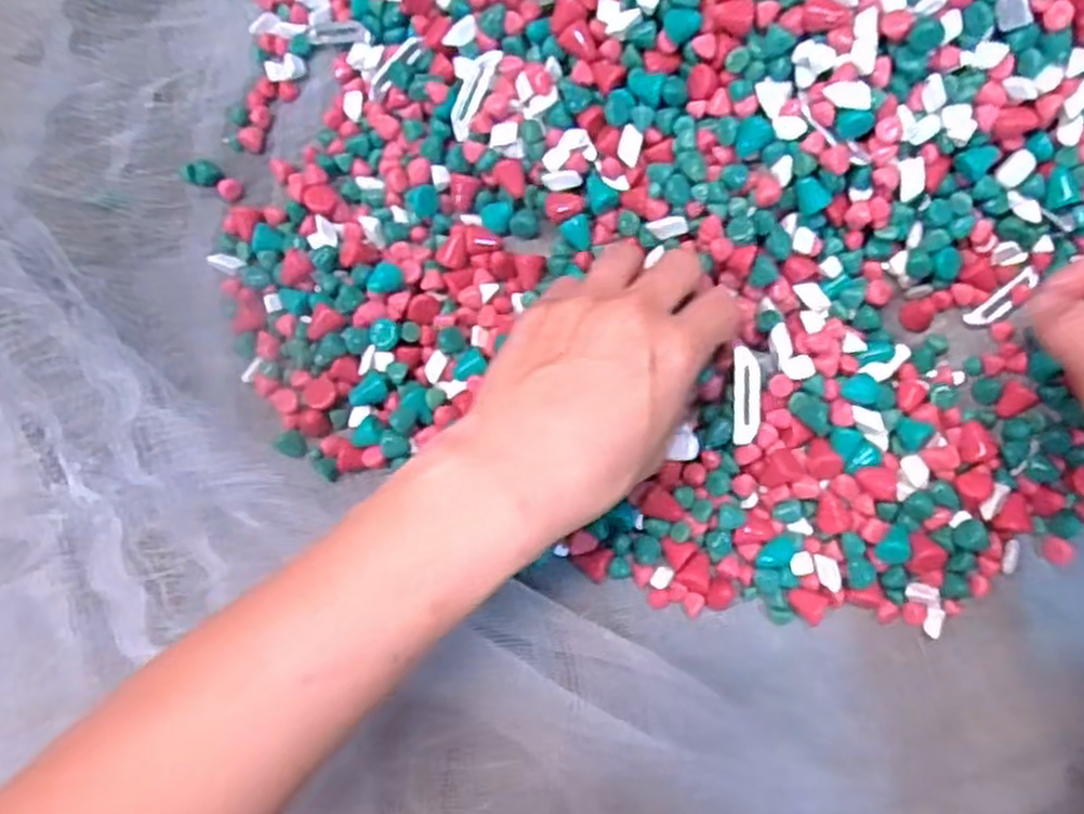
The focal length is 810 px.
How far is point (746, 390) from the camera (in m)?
0.337
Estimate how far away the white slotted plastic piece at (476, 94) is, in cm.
36.1
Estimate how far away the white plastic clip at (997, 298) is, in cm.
35.4
